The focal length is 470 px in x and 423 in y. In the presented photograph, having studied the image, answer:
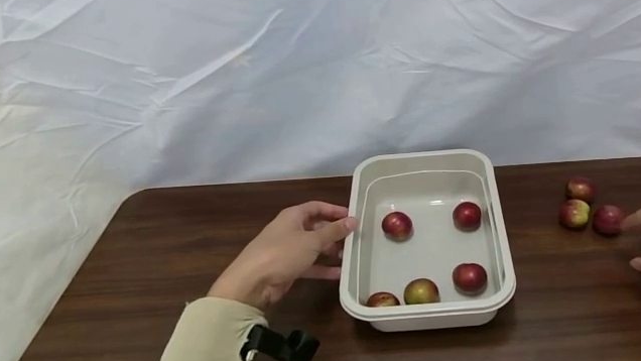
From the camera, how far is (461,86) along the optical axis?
49.1 cm

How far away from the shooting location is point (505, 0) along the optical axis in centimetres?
40.0

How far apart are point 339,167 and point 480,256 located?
0.235m

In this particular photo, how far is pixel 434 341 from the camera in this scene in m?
0.464

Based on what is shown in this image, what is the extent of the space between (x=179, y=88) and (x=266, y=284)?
0.869 feet

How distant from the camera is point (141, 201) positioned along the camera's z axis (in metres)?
0.745

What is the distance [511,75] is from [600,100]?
5.12 inches

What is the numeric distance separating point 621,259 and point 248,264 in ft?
1.275

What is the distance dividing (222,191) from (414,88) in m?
0.366

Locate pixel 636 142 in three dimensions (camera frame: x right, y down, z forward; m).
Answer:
(0.409, -0.052, 0.534)

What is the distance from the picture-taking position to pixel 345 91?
559mm

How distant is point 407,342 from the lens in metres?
0.469

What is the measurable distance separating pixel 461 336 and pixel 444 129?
0.261 meters

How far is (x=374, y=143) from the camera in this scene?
1.969ft

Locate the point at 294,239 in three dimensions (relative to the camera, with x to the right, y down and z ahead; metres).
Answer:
(-0.021, 0.058, 0.435)

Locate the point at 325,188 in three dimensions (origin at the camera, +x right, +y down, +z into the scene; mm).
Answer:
(9, 15, 784)

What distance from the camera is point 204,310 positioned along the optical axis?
15.57 inches

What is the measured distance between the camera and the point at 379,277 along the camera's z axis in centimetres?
51.7
